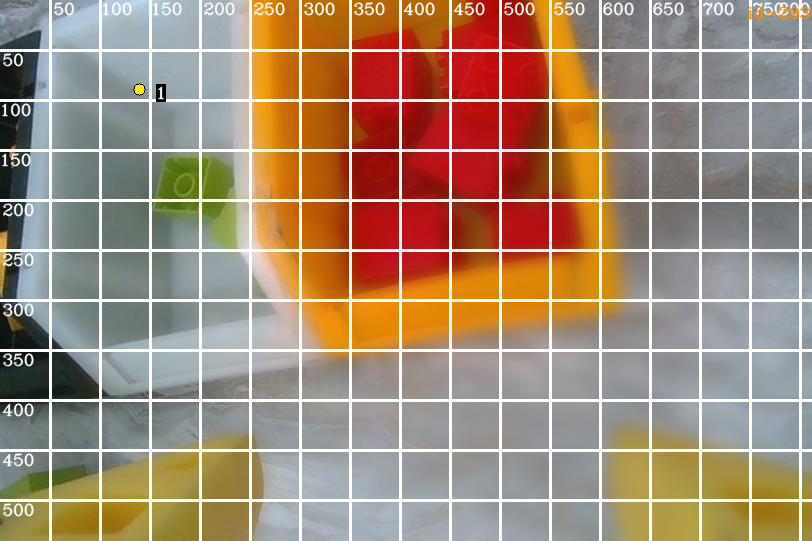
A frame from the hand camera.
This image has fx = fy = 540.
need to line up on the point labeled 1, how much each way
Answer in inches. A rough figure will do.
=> Left: 6 inches, up: 1 inch
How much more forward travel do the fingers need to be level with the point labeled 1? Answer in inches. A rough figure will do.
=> 10 inches
